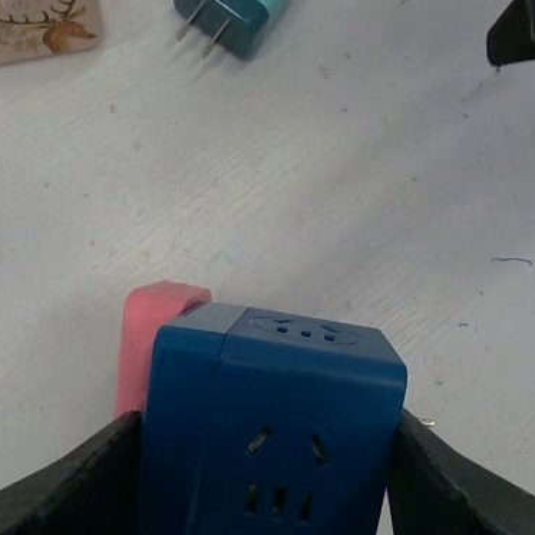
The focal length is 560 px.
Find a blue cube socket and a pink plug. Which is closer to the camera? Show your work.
Blue cube socket: at (271, 420), depth ≈ 12.5 cm
Pink plug: at (151, 306), depth ≈ 15.1 cm
Depths: 12.5 < 15.1
Closer to the camera: blue cube socket
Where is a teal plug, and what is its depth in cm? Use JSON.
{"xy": [234, 7], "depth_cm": 23.4}
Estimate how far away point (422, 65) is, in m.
0.284
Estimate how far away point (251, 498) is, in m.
0.127
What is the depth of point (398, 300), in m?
0.273
